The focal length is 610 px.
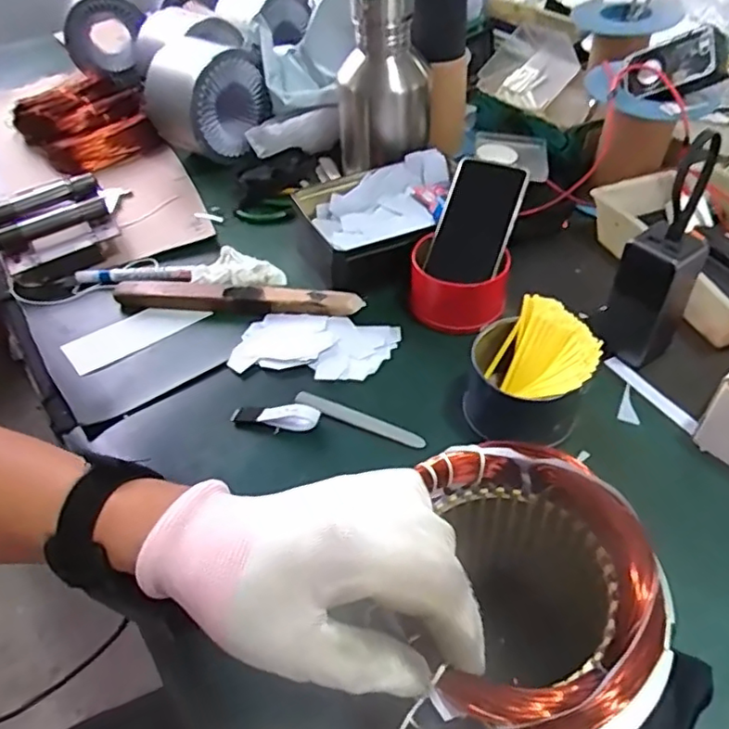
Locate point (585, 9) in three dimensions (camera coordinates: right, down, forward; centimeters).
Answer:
(34.2, -54.8, 94.1)

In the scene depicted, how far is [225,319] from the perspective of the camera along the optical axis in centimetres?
68.2

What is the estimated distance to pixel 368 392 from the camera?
600 millimetres

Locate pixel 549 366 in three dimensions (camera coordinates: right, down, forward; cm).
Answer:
(15.9, 0.2, 52.2)

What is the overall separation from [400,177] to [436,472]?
1.784 feet

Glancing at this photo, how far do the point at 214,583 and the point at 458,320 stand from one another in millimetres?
441

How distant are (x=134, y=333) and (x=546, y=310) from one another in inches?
17.38

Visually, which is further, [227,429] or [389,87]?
[389,87]

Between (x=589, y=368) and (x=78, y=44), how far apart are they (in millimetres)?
1158

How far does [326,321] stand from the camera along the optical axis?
2.164 feet

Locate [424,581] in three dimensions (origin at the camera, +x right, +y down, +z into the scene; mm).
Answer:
(23, 84, 237)

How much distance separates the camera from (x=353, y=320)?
0.665 meters

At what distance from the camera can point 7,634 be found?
4.082 feet

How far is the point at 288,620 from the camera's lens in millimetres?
248

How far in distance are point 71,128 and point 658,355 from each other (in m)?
0.946

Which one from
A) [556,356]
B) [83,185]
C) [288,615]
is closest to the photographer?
[288,615]

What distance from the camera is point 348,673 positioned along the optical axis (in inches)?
9.68

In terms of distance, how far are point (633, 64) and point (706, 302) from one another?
1.026ft

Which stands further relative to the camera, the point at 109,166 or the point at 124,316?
the point at 109,166

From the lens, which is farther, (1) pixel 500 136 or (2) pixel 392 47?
(1) pixel 500 136

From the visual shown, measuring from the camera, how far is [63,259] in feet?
2.435

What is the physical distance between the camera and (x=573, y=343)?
0.517m

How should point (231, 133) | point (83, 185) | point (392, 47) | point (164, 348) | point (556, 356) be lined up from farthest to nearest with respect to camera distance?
point (231, 133) > point (83, 185) > point (392, 47) > point (164, 348) > point (556, 356)
